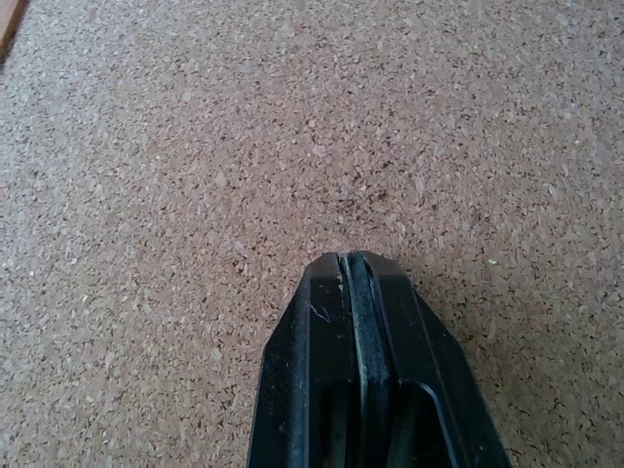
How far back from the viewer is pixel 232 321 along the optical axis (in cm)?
11.0

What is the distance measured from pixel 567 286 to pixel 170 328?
109 millimetres

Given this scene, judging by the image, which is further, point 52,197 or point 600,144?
point 52,197

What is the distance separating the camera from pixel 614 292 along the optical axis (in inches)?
3.72

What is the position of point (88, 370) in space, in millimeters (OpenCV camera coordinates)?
(-66, 40, 113)

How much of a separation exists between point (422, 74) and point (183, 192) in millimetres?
87

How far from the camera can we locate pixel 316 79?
5.15 inches

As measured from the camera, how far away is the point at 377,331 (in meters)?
0.067

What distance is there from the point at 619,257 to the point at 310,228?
8.1cm

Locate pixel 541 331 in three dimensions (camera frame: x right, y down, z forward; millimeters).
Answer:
(57, 24, 95)

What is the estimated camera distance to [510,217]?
0.344 feet

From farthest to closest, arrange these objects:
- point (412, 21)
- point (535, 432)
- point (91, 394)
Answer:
point (412, 21), point (91, 394), point (535, 432)

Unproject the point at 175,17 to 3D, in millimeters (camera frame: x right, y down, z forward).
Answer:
(-55, -88, 153)

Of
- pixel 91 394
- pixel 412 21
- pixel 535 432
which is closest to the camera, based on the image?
pixel 535 432

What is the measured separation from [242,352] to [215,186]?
0.053m

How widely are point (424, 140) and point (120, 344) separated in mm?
110

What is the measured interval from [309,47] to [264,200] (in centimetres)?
6.0

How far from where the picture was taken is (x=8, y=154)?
0.478 ft

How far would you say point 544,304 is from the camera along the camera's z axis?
9.7 centimetres

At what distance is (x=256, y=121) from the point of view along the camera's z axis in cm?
13.0

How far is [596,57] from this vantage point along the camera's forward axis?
11.5cm

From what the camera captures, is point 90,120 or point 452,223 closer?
point 452,223

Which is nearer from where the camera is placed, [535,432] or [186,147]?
[535,432]
